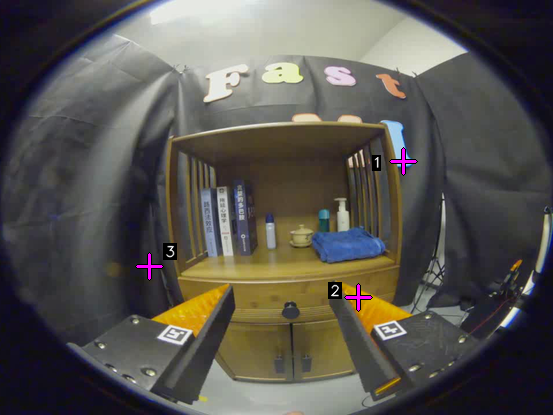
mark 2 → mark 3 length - 91.6 centimeters
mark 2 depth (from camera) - 11.0 centimeters
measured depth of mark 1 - 78.8 centimeters
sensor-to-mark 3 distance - 70.0 centimeters
